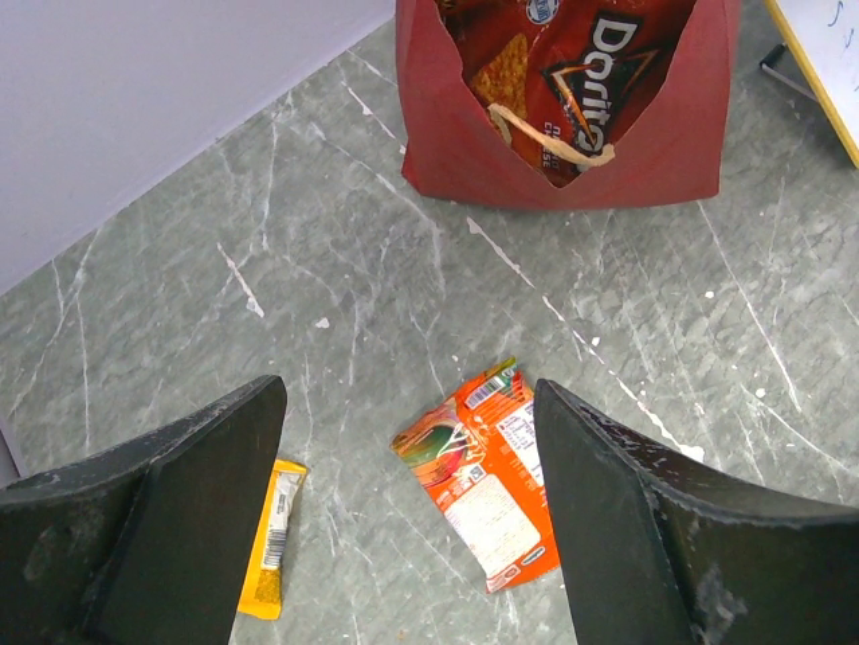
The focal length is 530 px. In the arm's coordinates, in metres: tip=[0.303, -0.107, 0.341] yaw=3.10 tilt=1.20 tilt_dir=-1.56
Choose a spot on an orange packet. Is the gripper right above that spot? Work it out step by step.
Orange packet: pixel (470, 450)
Spot straight below the gripper: (480, 466)
Gap right in the image: about -0.009 m
Gap up in the image: about 0.013 m
Image right, in the arm's axes = (cos(yaw), sin(yaw)) = (cos(3.10), sin(3.10)) = (-0.999, 0.042)
Image up, in the arm's axes = (-sin(yaw), cos(yaw)) = (-0.042, -0.999)
Move = gap right * image right + gap up * image up = -0.009 * (-0.999, 0.042) + 0.013 * (-0.042, -0.999) = (0.008, -0.013) m
New position = tip + move = (0.303, -0.107) + (0.008, -0.013) = (0.311, -0.120) m
Distance to move = sqrt(0.008^2 + (-0.013)^2) = 0.015 m
Lined up (within 0.02 m)? 0.015 < 0.02, so yes
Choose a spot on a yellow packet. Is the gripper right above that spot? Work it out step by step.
Yellow packet: pixel (261, 601)
Spot straight below the gripper: (480, 466)
Gap right in the image: about -0.188 m
Gap up in the image: about -0.108 m
Image right, in the arm's axes = (cos(yaw), sin(yaw)) = (cos(3.10), sin(3.10)) = (-0.999, 0.042)
Image up, in the arm's axes = (-sin(yaw), cos(yaw)) = (-0.042, -0.999)
Move = gap right * image right + gap up * image up = -0.188 * (-0.999, 0.042) + (-0.108) * (-0.042, -0.999) = (0.192, 0.100) m
New position = tip + move = (0.303, -0.107) + (0.192, 0.100) = (0.495, -0.007) m
Distance to move = sqrt(0.192^2 + 0.100^2) = 0.216 m
Lined up (within 0.02 m)? 0.216 >= 0.02, so no
